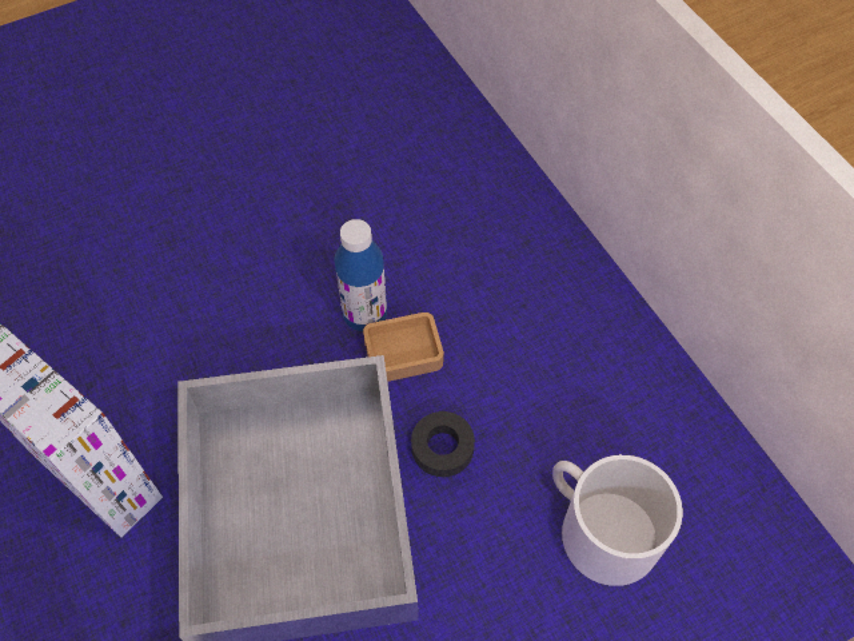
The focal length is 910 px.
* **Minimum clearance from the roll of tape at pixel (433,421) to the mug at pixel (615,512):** 8 cm
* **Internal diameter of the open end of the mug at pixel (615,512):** 9 cm
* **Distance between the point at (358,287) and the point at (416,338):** 10 cm
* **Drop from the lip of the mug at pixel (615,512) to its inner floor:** 9 cm
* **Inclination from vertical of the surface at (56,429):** 90 degrees
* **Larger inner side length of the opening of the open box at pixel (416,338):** 7 cm
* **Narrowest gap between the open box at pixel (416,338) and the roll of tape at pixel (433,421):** 6 cm
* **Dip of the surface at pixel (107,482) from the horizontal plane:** 90 degrees
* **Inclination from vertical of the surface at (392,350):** 90 degrees
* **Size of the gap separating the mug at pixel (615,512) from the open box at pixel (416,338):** 17 cm
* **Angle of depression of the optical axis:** 59 degrees
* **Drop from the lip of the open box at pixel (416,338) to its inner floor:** 2 cm
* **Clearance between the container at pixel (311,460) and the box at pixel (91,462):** 3 cm
